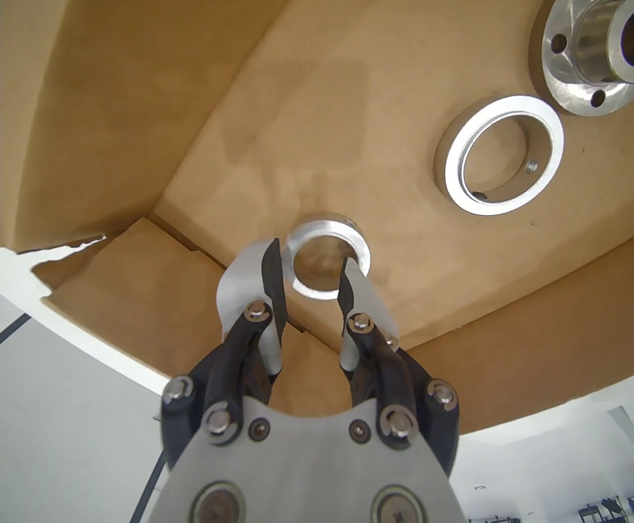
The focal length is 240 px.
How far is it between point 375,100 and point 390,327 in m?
0.10

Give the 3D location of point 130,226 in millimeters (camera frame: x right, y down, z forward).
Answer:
(-105, -22, 135)

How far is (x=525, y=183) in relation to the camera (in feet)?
0.33

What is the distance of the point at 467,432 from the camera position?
13.0 centimetres

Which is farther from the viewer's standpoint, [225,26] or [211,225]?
[211,225]

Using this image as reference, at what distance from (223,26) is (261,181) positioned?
62 mm

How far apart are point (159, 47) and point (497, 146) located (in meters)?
0.14

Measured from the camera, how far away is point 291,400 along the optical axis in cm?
14.7

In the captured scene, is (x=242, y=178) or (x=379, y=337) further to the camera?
(x=242, y=178)

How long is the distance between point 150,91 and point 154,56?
0.041ft

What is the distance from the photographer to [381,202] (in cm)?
12.4

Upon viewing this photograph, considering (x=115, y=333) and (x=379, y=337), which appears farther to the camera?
(x=115, y=333)

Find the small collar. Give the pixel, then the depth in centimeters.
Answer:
[323,226], 12.7 centimeters

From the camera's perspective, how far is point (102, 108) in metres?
0.07

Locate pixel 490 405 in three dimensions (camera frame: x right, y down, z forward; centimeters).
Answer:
(10.4, 8.1, 12.9)

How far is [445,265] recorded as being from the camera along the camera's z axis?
0.14 meters

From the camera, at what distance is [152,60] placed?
0.07 m

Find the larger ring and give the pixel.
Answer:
(502, 154)

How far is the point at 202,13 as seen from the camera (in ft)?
0.22
